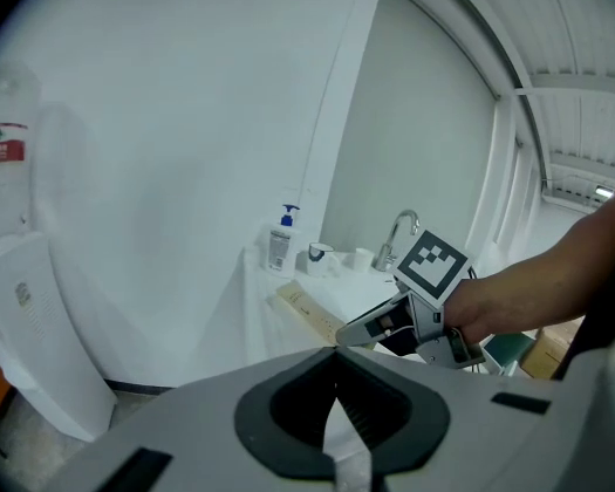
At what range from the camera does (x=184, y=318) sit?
54.1cm

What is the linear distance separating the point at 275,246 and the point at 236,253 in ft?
0.506

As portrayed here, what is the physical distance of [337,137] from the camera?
51.8 centimetres

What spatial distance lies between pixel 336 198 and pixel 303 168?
0.270 m

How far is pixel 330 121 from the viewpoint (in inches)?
19.49

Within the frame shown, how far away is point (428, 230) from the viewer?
6.04 inches

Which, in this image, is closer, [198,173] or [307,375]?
[307,375]

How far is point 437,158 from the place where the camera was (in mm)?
865

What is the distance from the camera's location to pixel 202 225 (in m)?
0.484

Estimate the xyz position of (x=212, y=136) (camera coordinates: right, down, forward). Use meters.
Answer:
(-0.262, -0.296, 0.421)

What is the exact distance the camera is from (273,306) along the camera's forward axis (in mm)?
337

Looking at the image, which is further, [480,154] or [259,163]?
[480,154]

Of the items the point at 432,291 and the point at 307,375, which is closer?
the point at 307,375

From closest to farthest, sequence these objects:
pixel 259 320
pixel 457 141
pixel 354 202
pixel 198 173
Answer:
pixel 259 320, pixel 198 173, pixel 354 202, pixel 457 141

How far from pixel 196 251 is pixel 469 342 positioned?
637mm

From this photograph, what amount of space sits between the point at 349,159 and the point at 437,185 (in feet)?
2.222

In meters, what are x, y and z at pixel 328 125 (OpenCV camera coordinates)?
(0.057, -0.379, 0.498)

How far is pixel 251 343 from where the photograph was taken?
235 mm

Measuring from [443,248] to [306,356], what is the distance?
0.154 m

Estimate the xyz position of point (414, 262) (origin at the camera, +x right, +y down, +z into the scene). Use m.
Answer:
(0.104, 0.016, 0.154)

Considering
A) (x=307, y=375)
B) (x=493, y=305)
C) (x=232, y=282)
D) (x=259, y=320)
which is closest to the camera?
(x=307, y=375)

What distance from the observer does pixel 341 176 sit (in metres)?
0.729

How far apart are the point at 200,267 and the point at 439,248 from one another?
0.594 m
